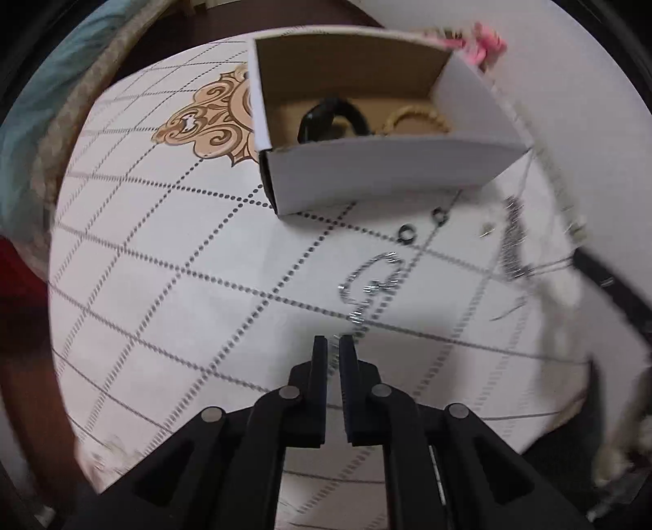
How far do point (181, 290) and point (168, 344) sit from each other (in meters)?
0.040

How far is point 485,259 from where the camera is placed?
186 millimetres

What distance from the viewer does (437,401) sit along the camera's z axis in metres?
0.161

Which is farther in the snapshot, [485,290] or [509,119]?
[485,290]

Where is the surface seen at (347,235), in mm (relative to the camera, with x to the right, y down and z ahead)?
(14, -29, 175)

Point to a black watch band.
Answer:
(327, 119)

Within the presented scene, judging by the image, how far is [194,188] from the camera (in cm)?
16.8

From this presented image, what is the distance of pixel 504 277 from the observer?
186mm

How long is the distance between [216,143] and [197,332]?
6.07 inches

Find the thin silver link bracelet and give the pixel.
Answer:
(373, 285)

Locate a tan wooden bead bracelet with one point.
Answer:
[416, 118]

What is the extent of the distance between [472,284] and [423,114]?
16.9cm

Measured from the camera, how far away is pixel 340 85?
0.176m

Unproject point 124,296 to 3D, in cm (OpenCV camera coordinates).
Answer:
(-15.9, 1.5, 14.7)

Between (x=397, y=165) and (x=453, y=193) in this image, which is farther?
(x=453, y=193)

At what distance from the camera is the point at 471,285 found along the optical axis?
7.08 inches

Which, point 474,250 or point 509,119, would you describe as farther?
point 474,250

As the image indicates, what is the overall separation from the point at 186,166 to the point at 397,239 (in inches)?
7.18

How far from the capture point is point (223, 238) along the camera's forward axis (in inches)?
6.47

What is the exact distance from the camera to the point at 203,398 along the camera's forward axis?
144mm
